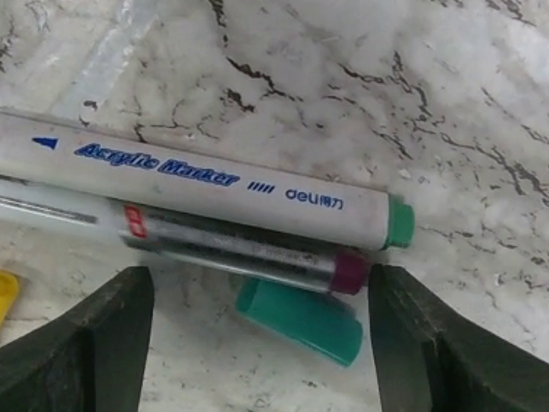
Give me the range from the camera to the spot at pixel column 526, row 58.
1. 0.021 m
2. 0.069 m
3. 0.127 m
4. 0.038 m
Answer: 3
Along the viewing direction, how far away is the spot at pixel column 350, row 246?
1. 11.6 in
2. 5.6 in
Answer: 2
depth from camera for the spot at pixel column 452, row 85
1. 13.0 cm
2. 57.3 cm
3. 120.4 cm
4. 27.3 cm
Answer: 1
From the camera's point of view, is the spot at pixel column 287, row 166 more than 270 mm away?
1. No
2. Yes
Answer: 1
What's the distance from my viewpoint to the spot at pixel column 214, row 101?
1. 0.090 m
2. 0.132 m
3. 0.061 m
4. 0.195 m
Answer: 2
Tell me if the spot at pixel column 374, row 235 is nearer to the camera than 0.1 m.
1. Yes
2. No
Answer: 2
